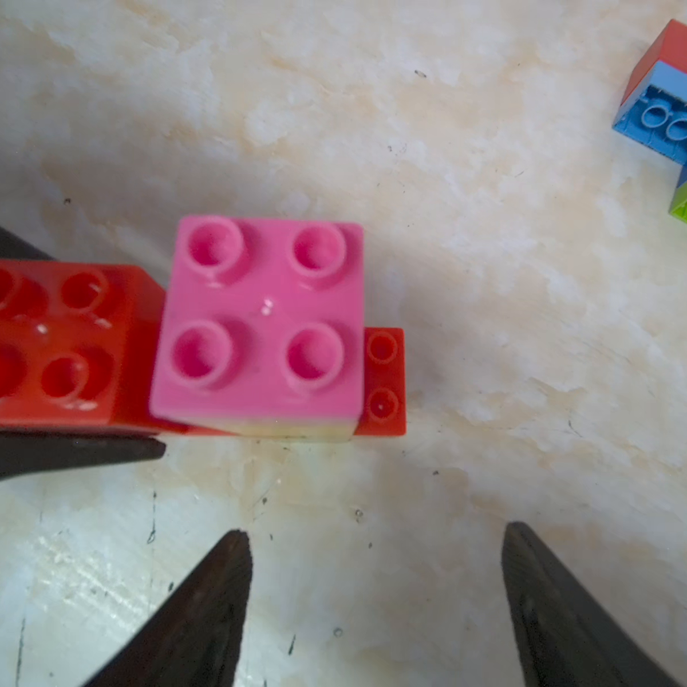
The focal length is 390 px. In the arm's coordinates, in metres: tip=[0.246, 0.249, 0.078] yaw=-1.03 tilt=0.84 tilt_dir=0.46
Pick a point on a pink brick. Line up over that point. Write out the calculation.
Pink brick: pixel (257, 322)
Going straight down, the gripper lands at: (363, 527)
Error right in the image ≈ -0.025 m
Error up in the image ≈ 0.037 m
Image right, in the arm's axes = (cos(yaw), sin(yaw)) = (cos(-1.03), sin(-1.03)) = (0.515, -0.857)
Image up, in the arm's axes = (-sin(yaw), cos(yaw)) = (0.857, 0.515)
Move = error right × image right + error up × image up = -0.025 × (0.515, -0.857) + 0.037 × (0.857, 0.515) = (0.019, 0.040) m
Goal = tip + move = (0.246, 0.249) + (0.019, 0.040) = (0.265, 0.289) m
Distance to move = √(0.019² + 0.040²) = 0.044 m
Lined up already (within 0.02 m)? 0.044 ≥ 0.02, so no
